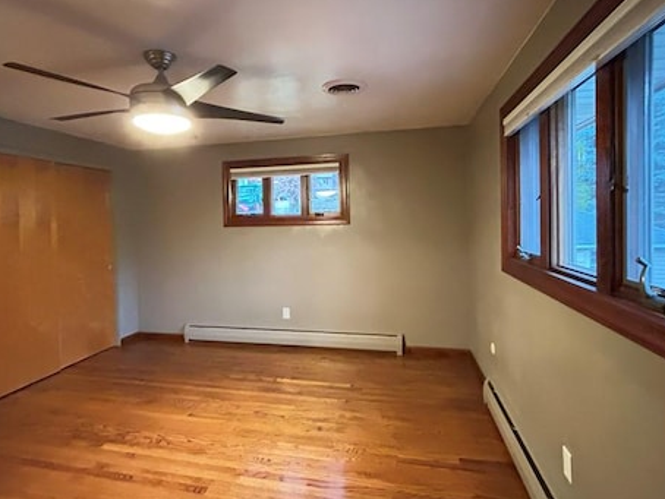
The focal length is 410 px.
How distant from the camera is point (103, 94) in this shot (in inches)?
103

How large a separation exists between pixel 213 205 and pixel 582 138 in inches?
146

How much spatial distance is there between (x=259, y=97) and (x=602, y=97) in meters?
2.06

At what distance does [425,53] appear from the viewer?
216cm

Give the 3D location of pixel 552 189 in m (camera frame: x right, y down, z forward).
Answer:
(1.08, -0.30, 2.07)

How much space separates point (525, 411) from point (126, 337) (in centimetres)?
417

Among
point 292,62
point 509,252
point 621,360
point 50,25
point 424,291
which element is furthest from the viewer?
point 424,291

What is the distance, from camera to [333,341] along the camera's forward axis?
4374 mm

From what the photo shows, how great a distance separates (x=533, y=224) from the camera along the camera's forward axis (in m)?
2.49

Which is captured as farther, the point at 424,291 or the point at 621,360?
the point at 424,291

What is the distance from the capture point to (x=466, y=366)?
390 centimetres

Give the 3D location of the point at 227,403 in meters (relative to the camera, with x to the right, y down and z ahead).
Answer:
(-0.80, 1.15, 3.15)

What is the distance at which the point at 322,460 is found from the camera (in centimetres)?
241

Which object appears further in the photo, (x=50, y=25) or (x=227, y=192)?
(x=227, y=192)

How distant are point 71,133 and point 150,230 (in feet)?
4.57

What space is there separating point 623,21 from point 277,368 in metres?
3.52

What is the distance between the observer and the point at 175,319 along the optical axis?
15.8 ft

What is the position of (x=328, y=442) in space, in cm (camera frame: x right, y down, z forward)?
(-3, 117, 259)

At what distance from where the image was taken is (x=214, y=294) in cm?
468

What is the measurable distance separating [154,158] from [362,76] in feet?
10.4

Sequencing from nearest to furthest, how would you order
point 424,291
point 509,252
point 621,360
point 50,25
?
point 621,360 → point 50,25 → point 509,252 → point 424,291

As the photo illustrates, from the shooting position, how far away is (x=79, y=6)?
1524 millimetres

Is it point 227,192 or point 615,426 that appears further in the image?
point 227,192
